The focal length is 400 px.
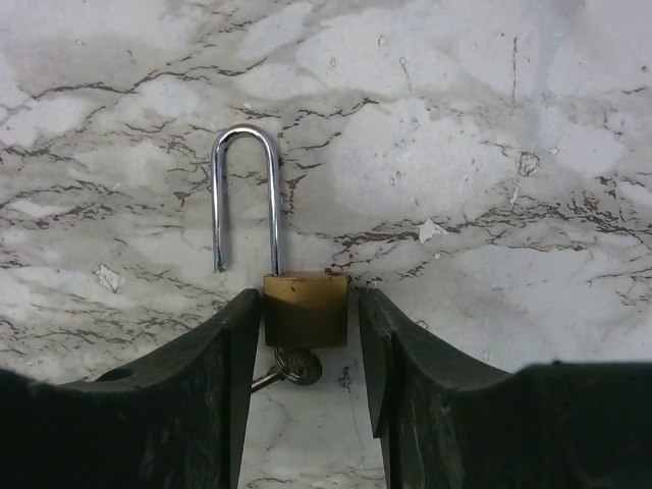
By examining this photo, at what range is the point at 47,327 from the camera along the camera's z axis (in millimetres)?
156

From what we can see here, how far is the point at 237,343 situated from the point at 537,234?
116 millimetres

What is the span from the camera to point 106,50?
5.54 inches

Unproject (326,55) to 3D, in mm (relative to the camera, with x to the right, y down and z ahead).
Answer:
(0, -67, 141)

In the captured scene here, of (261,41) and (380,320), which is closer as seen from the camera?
(380,320)

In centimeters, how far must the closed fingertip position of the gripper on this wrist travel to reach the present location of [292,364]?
2.8

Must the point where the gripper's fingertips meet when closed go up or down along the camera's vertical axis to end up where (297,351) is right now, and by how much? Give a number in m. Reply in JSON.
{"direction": "down", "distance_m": 0.021}

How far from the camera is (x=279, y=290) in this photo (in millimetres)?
142

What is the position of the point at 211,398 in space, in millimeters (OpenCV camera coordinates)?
(-24, 31, 82)

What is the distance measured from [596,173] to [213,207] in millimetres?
142

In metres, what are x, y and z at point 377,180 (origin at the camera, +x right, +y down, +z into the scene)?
(0.018, -0.024, 0.147)

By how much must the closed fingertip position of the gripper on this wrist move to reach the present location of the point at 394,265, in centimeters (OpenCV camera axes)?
(3.2, -1.1, 0.2)

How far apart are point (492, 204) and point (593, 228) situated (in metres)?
0.040

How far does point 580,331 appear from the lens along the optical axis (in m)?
0.155

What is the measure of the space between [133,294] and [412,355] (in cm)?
11.6

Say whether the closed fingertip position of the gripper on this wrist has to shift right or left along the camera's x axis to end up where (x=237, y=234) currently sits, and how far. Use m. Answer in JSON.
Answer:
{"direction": "left", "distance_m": 0.027}

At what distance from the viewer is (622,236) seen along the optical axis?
0.491 feet

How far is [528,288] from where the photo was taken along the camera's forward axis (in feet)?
0.501

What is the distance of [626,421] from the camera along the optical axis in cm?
3.2

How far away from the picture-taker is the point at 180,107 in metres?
0.143

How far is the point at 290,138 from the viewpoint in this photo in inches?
5.70

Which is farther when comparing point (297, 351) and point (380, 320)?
point (297, 351)

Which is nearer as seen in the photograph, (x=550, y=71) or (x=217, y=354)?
(x=217, y=354)

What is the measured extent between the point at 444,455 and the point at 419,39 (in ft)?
0.436

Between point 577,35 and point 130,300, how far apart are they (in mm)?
190
